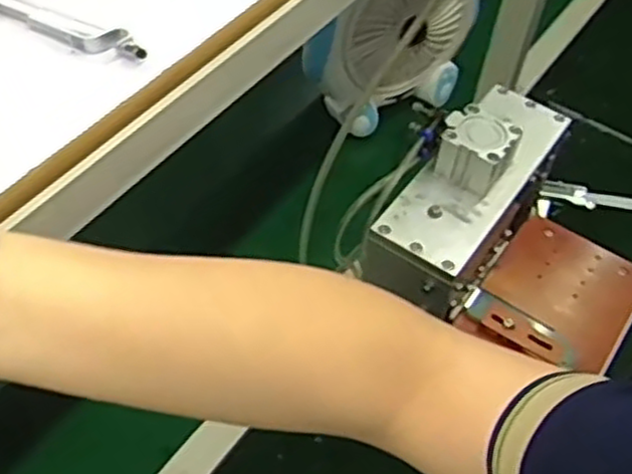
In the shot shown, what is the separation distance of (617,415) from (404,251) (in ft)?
1.056

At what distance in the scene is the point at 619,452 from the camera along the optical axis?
288 millimetres

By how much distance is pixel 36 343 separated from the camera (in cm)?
29.1

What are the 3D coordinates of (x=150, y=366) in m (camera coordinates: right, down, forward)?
(-0.067, 0.052, 0.307)

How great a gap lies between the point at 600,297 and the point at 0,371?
61.4 cm

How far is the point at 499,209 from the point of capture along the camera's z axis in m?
0.641

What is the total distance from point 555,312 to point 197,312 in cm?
51.8

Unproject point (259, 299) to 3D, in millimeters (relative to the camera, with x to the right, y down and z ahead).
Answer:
(-24, 27, 329)

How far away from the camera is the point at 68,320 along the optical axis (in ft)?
0.961

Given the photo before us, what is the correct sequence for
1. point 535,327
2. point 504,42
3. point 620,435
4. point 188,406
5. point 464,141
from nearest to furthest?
1. point 620,435
2. point 188,406
3. point 464,141
4. point 535,327
5. point 504,42

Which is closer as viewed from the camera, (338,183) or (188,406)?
(188,406)

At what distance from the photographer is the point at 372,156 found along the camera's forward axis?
1029 mm

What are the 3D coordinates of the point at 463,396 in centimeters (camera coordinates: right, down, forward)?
(6.6, 7.2, 34.0)

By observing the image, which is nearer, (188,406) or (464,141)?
(188,406)

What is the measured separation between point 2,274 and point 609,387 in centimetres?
24.6

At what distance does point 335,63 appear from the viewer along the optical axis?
959 mm

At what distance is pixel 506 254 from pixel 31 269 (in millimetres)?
566

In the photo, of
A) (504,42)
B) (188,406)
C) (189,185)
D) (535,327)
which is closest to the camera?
(188,406)

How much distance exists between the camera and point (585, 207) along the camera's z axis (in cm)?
98.0

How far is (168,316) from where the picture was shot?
0.303 meters

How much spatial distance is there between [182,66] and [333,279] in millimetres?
177

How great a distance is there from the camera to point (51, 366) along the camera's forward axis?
0.297 metres
